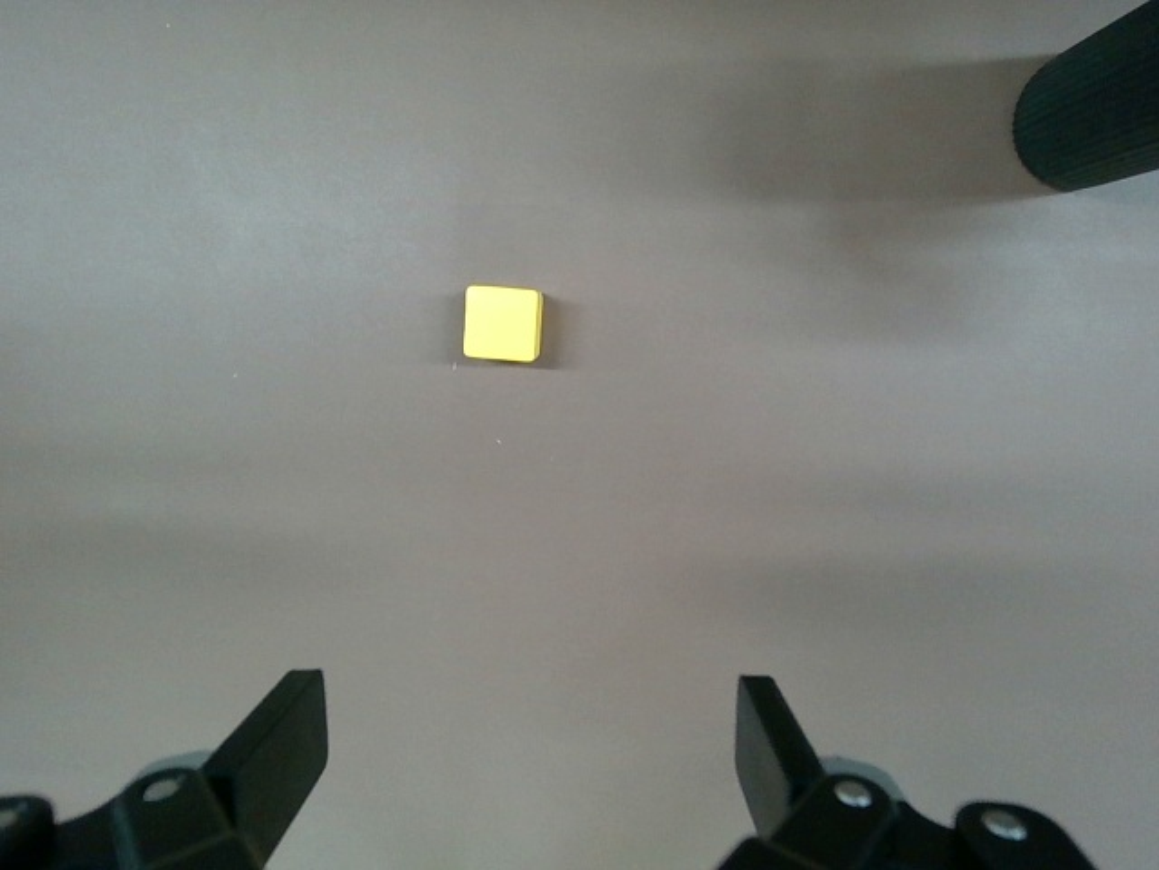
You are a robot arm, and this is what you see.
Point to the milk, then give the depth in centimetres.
The camera can't see the milk from here.
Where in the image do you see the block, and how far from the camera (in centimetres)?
column 502, row 321, 48 cm
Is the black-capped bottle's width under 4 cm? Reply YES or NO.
I'd need a view that shows the black-capped bottle, and this one doesn't.
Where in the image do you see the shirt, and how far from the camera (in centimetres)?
The camera can't see the shirt from here.
